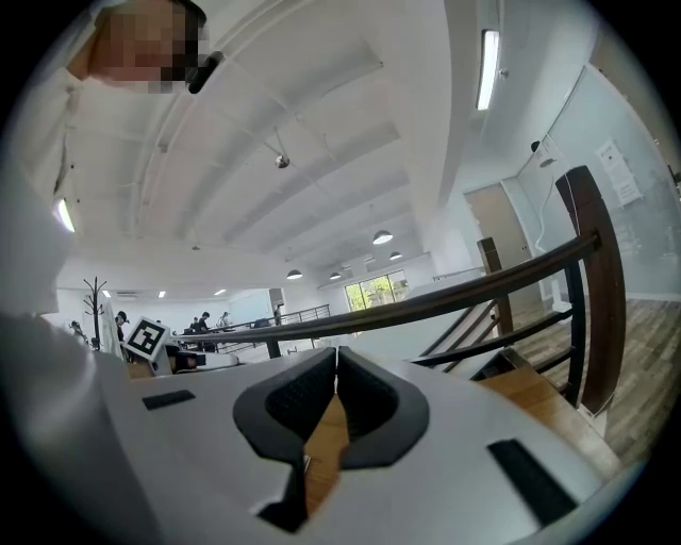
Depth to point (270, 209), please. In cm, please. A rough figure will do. 380 centimeters
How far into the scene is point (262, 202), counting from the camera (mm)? 3614 millimeters
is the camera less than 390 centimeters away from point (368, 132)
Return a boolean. true
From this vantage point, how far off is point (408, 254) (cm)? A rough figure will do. 579 centimeters
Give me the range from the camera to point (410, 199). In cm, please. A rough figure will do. 465 centimeters
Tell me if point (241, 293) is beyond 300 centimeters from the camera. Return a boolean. true
